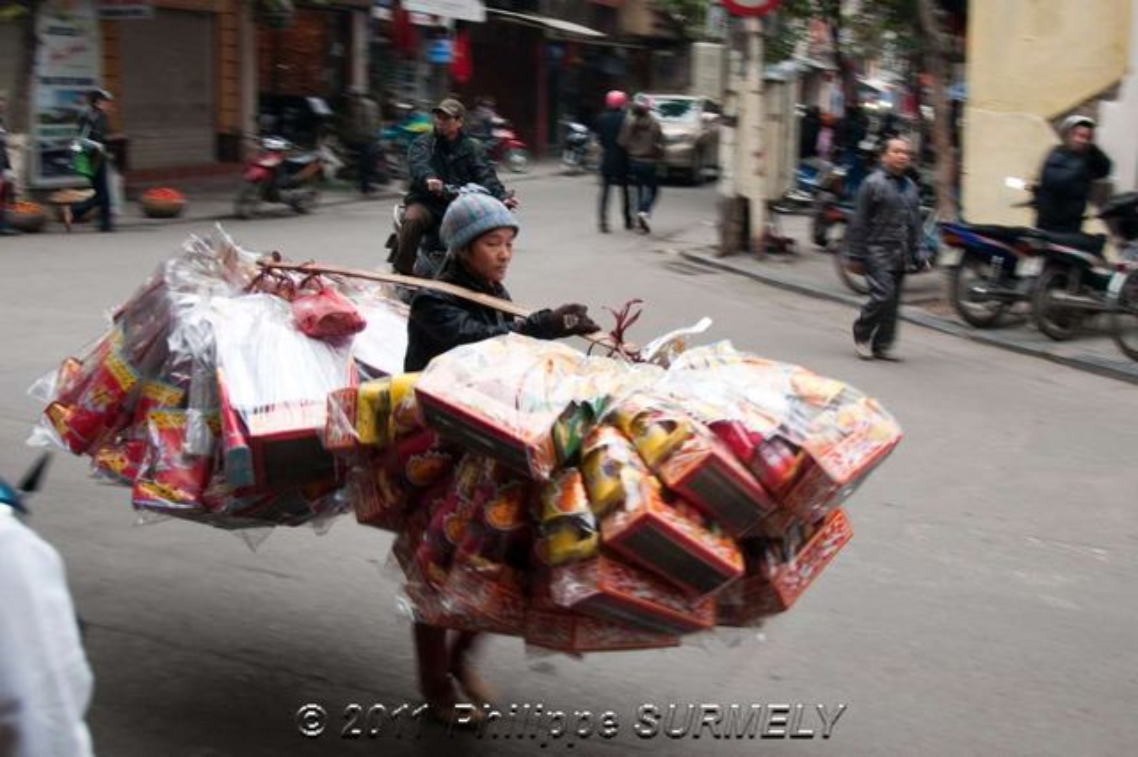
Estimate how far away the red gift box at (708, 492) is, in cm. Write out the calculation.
Edges: (676, 449), (760, 525)
Actual size ≈ 23.9 cm
Apparent size = sqrt((760 - 676)^2 + (525 - 449)^2) = 113 px
Focal length ≈ 1410 px
Depth = focal length * actual size / apparent size = 1410 * 23.9 / 113 = 298.2 cm
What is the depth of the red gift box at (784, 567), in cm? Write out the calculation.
Edges: (835, 508), (730, 626)
Actual size ≈ 36.6 cm
Apparent size = sqrt((835 - 730)^2 + (626 - 508)^2) = 158 px
Depth = focal length * actual size / apparent size = 1410 * 36.6 / 158 = 326.6 cm
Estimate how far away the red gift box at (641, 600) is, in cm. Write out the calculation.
Edges: (548, 574), (714, 618)
Actual size ≈ 36.8 cm
Apparent size = sqrt((714 - 548)^2 + (618 - 574)^2) = 172 px
Depth = focal length * actual size / apparent size = 1410 * 36.8 / 172 = 301.7 cm
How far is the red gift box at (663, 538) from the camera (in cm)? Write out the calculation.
Edges: (615, 509), (730, 582)
Actual size ≈ 28.5 cm
Apparent size = sqrt((730 - 615)^2 + (582 - 509)^2) = 136 px
Depth = focal length * actual size / apparent size = 1410 * 28.5 / 136 = 295.5 cm
